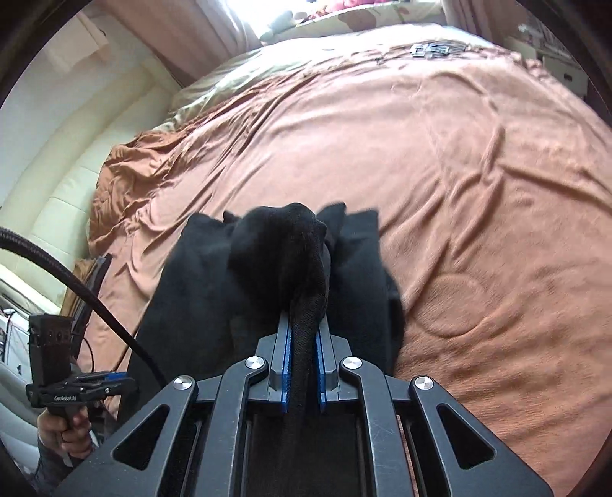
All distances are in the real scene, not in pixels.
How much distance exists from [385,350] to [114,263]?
69.1cm

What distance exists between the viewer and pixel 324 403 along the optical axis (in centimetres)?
6.7

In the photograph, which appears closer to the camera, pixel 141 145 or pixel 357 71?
pixel 357 71

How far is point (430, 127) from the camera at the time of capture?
0.956ft

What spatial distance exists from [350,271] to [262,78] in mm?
937

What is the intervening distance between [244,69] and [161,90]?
827 millimetres

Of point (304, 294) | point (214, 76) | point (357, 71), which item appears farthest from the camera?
point (214, 76)

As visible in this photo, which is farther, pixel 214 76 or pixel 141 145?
pixel 214 76

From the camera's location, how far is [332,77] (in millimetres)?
524

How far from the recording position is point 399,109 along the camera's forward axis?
1.127 feet

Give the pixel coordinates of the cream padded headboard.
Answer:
(77, 168)

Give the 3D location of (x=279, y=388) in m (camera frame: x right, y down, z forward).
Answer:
(-0.008, 0.043, 0.073)

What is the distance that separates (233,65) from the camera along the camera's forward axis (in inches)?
40.12

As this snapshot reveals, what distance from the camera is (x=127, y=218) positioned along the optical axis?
0.666m

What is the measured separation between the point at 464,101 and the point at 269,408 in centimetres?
47.2

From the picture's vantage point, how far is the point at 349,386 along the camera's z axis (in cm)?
7.4

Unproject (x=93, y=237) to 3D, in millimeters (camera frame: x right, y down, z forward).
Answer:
(-804, -82, 676)

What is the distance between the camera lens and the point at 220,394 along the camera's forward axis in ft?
0.209
